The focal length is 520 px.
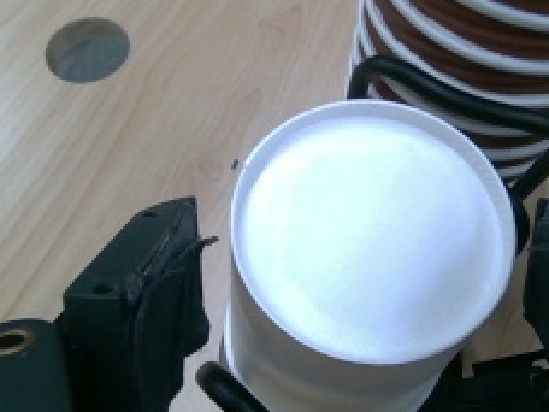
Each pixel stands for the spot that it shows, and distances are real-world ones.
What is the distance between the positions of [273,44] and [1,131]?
6.36 inches

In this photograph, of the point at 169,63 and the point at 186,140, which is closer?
the point at 186,140

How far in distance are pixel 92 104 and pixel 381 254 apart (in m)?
0.257

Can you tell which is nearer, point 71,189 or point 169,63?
point 71,189

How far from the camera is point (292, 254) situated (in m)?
0.090

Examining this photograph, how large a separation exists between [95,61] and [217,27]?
7.6 cm

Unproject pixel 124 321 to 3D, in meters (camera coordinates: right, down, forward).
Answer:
(-0.020, 0.016, 0.072)

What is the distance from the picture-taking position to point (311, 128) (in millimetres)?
104

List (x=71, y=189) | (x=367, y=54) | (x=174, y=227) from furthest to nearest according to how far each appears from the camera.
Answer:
(x=71, y=189) > (x=367, y=54) > (x=174, y=227)

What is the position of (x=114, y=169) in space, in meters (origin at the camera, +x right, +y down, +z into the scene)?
(-0.085, -0.019, 0.288)

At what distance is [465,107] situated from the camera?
0.476ft

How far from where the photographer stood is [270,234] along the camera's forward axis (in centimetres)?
9.2

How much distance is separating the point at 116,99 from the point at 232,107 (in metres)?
0.066

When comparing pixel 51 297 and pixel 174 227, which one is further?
pixel 51 297

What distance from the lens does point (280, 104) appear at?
0.989ft

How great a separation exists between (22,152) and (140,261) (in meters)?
0.247

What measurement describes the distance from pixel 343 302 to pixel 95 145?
0.241 meters

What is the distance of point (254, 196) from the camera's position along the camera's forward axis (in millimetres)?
96

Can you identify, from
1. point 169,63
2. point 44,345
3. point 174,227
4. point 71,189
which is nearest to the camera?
point 44,345

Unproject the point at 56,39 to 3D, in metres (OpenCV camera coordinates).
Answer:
(-0.131, -0.100, 0.329)

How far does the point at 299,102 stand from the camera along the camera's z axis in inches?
11.86

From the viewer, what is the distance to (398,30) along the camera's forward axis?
0.150 metres

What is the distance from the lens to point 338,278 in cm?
8.8
